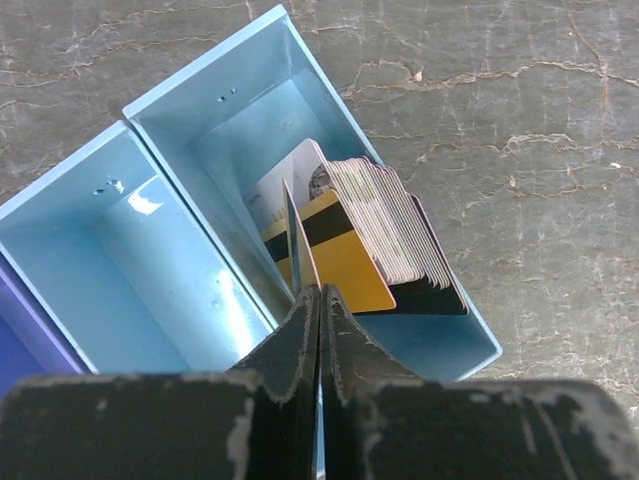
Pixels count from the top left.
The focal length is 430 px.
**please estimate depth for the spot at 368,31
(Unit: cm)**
23.7 centimeters

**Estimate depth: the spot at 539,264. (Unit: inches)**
9.7 inches

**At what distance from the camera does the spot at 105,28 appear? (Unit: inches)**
9.4 inches

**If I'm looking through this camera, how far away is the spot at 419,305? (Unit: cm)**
18.2 centimeters

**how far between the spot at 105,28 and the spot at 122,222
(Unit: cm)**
10.8 centimeters

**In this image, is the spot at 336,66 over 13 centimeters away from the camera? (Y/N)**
Y

